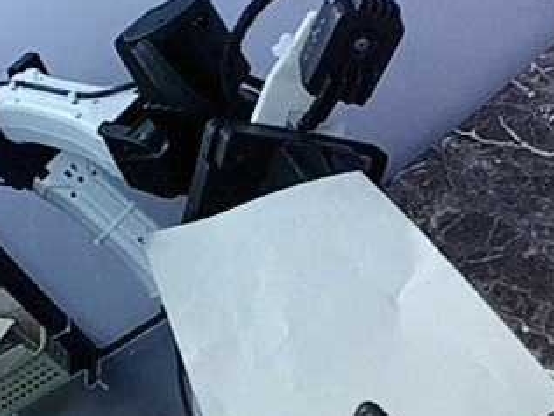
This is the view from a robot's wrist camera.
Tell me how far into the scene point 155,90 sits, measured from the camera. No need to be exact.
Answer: ~36cm.
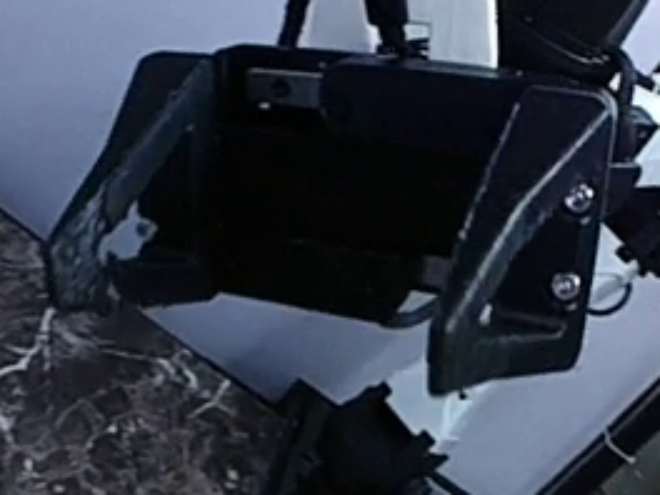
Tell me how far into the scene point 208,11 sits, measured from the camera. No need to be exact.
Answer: ~75cm.
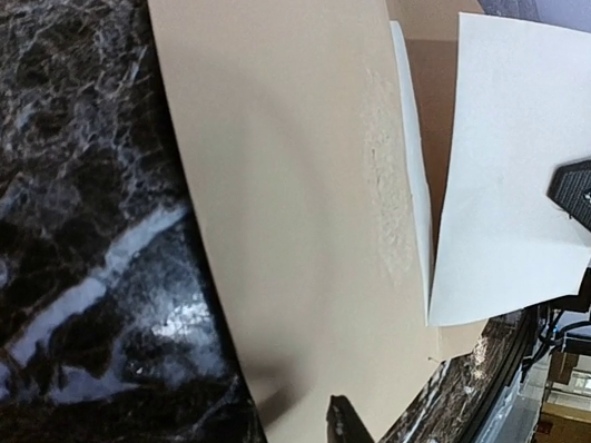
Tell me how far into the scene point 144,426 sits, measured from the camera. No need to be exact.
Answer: ~7cm.
